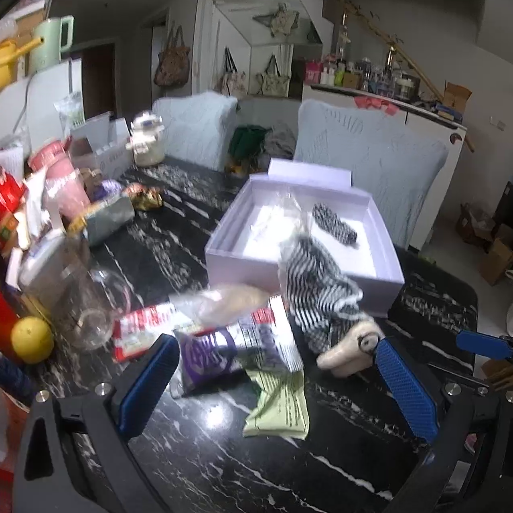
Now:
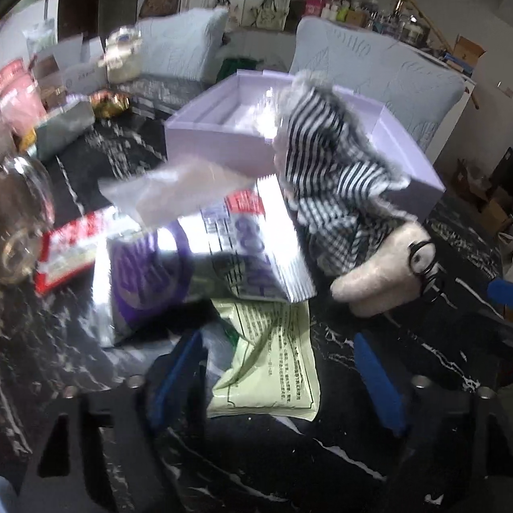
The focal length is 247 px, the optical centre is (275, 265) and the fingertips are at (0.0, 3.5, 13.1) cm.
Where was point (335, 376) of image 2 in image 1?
[320, 413]
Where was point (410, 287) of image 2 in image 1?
[365, 359]
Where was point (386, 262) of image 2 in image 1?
[348, 345]
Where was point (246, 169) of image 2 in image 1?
[262, 281]
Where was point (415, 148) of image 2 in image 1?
[391, 244]
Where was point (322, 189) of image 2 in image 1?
[308, 303]
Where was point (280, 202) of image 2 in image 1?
[284, 315]
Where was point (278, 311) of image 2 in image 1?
[285, 375]
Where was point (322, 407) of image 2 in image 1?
[311, 431]
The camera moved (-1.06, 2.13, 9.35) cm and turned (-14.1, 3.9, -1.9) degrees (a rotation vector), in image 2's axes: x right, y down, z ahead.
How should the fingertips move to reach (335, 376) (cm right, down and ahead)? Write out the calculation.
Match in image 1: (320, 413)
Lens distortion: too large to triangulate
Depth ≈ 12.8 cm
Right of the camera ≈ 3.4 cm
Down from the camera ≈ 6.3 cm
Offset = (right, down, depth) - fingertips = (3.4, 6.3, 12.8) - (0.0, 3.5, 13.1) = (3.4, 2.8, -0.3) cm
Between the fingers? no
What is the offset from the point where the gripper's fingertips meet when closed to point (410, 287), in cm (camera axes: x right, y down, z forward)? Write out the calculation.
Match in image 1: (365, 359)
Lens distortion: large, but it mostly cancels out here
Without the rotation = (365, 359) rotated by (14.1, -3.9, 1.9) degrees = (340, 295)
Shift in x = 340 - 410 = -70 px
Pixels from centre = 340 - 275 = 65 px
Depth = (focal length · move right - pixels from centre · move ahead) / shift = (247 · (-1.06) - 65 · 9.35) / (-70) = (-261.82 - 607.75) / (-70) = -869.57 / (-70) = 12.4 cm
Right of the camera ≈ 7.6 cm
Down from the camera ≈ 1.2 cm
Offset = (right, down, depth) - fingertips = (7.6, 1.2, 12.4) - (0.0, 3.5, 13.1) = (7.6, -2.3, -0.7) cm
Between the fingers? no
